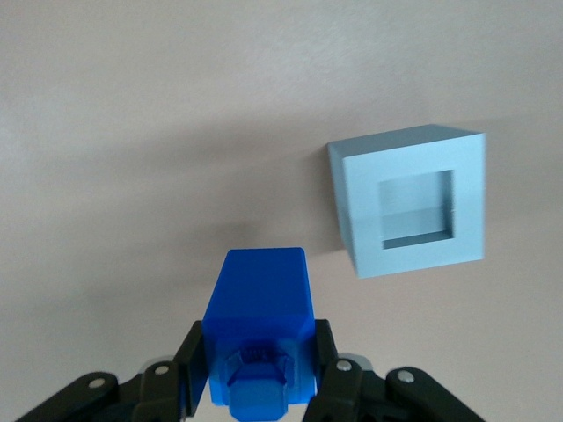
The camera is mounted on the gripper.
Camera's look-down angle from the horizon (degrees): 71
